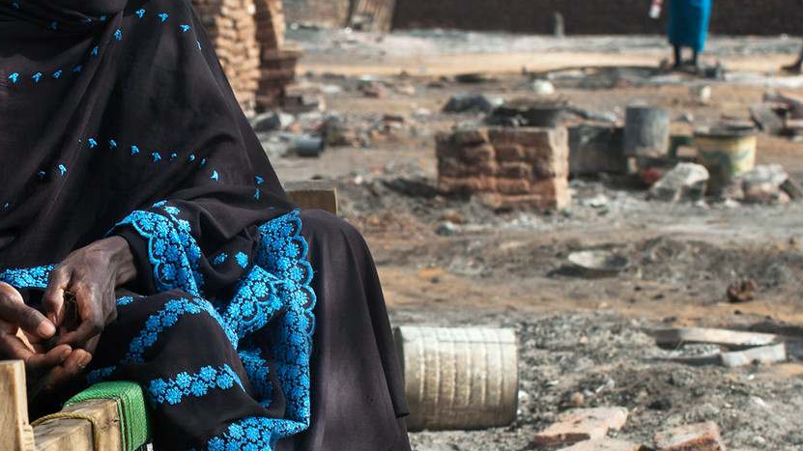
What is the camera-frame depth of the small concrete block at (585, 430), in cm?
450.4
